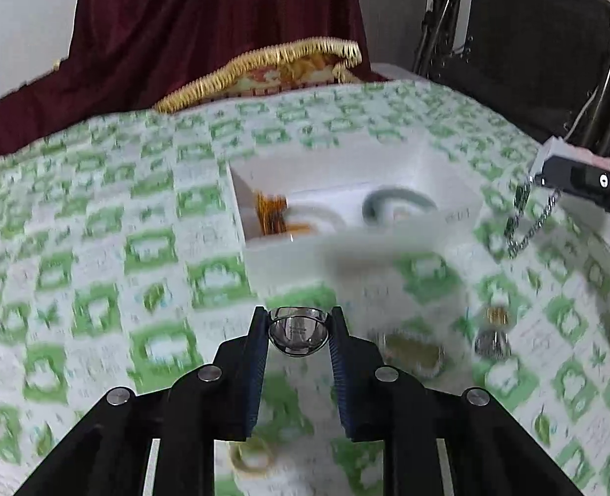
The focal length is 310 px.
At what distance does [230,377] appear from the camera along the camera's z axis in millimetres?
79

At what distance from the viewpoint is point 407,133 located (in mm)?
365

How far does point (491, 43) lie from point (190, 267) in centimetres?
88.9

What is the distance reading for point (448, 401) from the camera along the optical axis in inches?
2.87

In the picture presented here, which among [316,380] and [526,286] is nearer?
[316,380]

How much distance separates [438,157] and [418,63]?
2.364 feet

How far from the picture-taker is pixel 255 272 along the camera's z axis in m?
0.18

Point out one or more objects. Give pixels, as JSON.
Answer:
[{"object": "shiny silver ring", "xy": [298, 335]}]

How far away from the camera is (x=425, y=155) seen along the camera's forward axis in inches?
10.40

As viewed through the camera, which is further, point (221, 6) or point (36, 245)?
point (221, 6)

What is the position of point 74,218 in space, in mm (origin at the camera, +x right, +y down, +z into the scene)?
(-230, -28, 239)

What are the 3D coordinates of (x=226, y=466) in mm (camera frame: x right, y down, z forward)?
(-39, 110, 120)

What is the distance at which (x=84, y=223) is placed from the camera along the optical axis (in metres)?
0.23

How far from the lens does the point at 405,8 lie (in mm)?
695

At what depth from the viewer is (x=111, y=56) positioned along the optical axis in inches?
11.48

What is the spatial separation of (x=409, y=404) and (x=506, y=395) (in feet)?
0.45

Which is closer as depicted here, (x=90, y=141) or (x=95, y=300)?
(x=95, y=300)

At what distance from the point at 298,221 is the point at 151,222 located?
127 mm
